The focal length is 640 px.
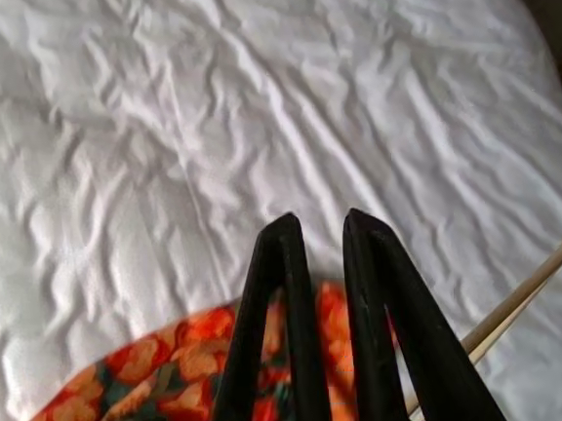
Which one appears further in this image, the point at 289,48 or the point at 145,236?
the point at 289,48

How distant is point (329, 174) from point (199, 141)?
0.16m

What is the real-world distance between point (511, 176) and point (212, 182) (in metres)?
0.39

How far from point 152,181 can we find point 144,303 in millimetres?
141

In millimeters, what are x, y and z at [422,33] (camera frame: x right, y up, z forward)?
(193, 240, 895)

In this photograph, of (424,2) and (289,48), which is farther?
(424,2)

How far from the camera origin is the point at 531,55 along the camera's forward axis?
93.7 centimetres

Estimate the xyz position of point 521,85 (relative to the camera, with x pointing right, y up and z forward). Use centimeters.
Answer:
(33.2, 17.2, 90.4)

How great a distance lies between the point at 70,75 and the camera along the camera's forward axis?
2.413 ft

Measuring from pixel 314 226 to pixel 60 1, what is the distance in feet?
1.33

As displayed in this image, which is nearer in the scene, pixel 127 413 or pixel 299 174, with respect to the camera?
pixel 127 413

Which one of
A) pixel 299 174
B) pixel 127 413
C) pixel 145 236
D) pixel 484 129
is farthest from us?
pixel 484 129

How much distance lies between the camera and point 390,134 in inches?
32.11

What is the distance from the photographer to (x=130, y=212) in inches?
27.13

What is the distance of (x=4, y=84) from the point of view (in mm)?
710

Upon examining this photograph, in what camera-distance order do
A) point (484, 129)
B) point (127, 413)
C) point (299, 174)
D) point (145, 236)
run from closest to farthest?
point (127, 413), point (145, 236), point (299, 174), point (484, 129)

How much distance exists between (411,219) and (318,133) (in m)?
0.15

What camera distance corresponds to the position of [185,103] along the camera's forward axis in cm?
76.0

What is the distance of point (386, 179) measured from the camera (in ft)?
2.59

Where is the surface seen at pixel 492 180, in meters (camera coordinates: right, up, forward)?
(0.270, 0.036, 0.828)

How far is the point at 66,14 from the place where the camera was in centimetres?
76.4

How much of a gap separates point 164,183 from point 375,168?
0.26 m

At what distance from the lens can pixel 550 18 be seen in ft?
5.62
